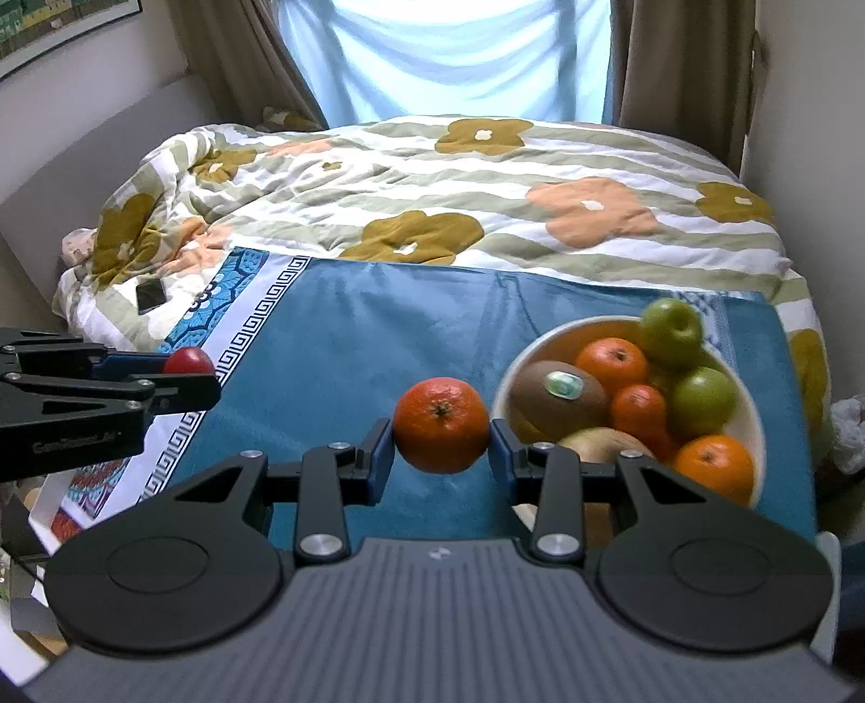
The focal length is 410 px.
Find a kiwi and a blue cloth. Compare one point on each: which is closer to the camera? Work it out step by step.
Kiwi: at (557, 396), depth: about 23.4 cm
Blue cloth: at (536, 59), depth: about 121.6 cm
Comparison: 23.4 < 121.6
Closer: kiwi
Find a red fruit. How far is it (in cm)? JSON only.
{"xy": [187, 359], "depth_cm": 16.6}
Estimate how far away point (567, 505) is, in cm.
6.9
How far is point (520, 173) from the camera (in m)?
0.91
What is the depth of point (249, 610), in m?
0.04
